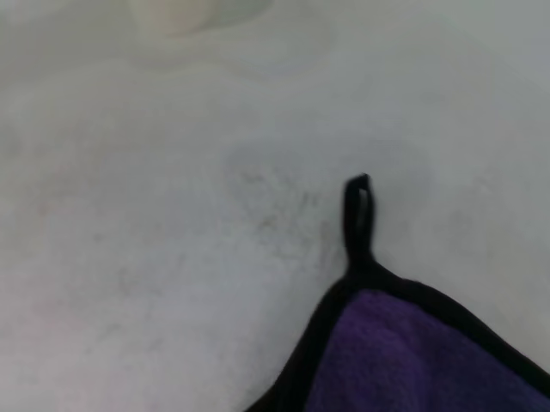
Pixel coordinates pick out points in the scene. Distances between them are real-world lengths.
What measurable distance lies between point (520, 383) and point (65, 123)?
9.94 inches

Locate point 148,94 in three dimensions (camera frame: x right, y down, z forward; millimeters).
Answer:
(-75, -64, 298)

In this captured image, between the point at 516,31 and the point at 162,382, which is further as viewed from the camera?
the point at 516,31

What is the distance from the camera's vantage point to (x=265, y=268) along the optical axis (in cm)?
23.8

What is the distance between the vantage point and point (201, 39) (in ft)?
1.052

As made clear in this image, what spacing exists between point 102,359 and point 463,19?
27.8 centimetres

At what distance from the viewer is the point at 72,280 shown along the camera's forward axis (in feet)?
0.782

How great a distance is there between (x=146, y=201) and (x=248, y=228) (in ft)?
0.178

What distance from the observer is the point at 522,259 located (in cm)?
23.7

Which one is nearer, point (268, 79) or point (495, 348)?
point (495, 348)

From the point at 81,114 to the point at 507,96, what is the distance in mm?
235

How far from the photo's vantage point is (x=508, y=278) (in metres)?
0.232

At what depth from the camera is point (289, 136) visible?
10.96 inches

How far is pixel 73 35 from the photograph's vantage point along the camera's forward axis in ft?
1.066

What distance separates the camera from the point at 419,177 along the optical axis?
0.861ft

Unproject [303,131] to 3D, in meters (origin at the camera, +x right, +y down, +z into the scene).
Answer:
(0.012, -0.041, 0.280)

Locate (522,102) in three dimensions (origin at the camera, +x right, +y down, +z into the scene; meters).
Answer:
(0.131, -0.057, 0.286)

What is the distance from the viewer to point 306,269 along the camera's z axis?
0.237m

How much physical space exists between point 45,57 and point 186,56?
0.278 feet

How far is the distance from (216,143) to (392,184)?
9.5 cm
